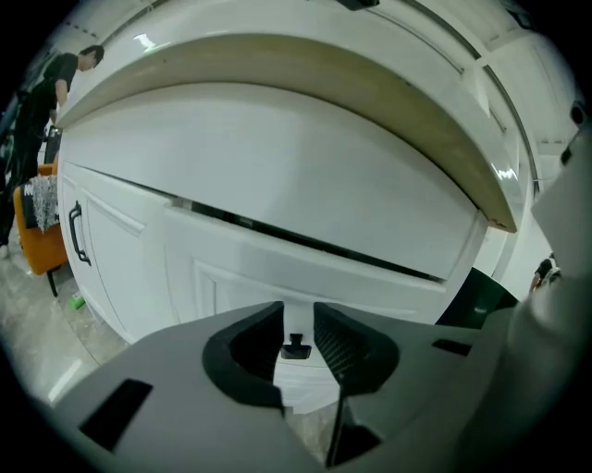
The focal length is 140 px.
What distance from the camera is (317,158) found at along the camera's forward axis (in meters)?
0.088

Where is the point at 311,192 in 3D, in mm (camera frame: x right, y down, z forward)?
(11, -30, 97)

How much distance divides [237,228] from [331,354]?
120mm

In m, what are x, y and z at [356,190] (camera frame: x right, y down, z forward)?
(0.044, -0.032, 0.095)

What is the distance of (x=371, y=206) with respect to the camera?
0.319 ft

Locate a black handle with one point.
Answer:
[73,233]

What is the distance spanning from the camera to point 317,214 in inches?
4.14

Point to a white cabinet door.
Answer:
(119, 268)

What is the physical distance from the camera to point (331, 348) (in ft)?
0.251

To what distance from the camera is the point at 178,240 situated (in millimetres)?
114

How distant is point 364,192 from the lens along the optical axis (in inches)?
3.71

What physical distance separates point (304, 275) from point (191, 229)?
11.3 cm

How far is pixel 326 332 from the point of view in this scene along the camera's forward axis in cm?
8.7

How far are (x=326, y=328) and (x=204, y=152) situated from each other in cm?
17.0

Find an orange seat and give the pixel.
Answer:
(41, 248)

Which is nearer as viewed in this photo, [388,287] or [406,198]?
[406,198]

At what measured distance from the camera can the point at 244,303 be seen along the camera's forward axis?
12.5 cm

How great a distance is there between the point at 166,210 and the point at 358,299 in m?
0.210

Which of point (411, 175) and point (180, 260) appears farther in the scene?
point (180, 260)
